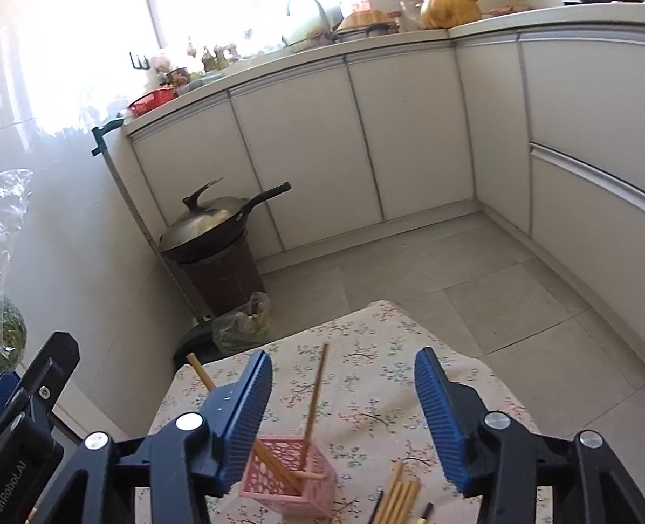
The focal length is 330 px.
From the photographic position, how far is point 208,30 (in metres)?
1.34

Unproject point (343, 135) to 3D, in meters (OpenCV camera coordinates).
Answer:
(0.067, -0.437, 1.083)

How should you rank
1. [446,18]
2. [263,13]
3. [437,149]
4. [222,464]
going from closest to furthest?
[222,464]
[446,18]
[437,149]
[263,13]

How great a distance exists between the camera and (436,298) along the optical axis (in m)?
0.96

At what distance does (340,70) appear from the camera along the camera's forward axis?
970 mm

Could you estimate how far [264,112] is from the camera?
101.8 cm

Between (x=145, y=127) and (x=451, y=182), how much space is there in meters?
1.16

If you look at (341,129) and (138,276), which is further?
(341,129)

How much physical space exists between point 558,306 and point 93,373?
47.35 inches

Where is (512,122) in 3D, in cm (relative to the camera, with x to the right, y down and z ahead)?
(54.9, -42.1, 80.1)

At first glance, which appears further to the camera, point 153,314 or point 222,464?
point 153,314

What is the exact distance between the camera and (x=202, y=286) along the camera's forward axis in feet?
3.36

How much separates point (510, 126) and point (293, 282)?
3.060 feet

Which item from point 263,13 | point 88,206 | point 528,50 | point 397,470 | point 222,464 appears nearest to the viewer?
point 222,464

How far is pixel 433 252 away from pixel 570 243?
52.1cm

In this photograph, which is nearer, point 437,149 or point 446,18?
point 446,18

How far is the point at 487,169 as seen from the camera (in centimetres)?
106.4

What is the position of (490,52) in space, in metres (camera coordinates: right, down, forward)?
(0.484, -0.634, 0.751)

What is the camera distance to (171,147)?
1.03 m

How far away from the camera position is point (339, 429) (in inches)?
15.89

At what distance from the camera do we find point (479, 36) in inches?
29.86

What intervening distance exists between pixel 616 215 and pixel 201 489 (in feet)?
2.64

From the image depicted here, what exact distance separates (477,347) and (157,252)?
899 millimetres
